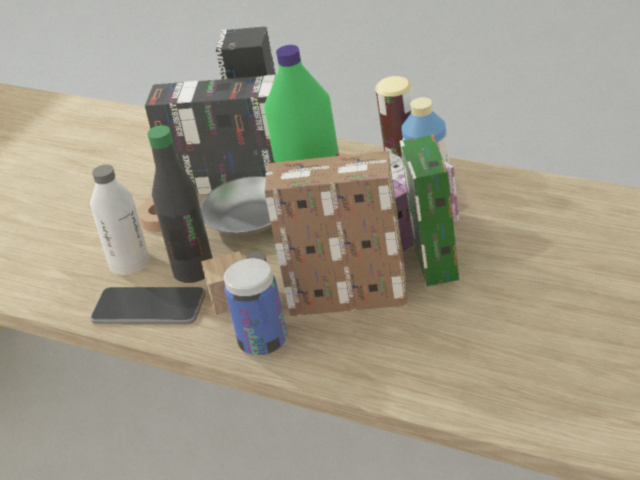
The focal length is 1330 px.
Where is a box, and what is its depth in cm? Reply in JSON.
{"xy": [430, 209], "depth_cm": 169.5}
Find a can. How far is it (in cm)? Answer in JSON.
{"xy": [393, 110], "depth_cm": 193.7}
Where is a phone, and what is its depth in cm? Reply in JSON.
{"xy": [148, 305], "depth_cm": 181.0}
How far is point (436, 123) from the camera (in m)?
1.901
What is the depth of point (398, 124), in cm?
195.1
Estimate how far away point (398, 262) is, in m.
1.700
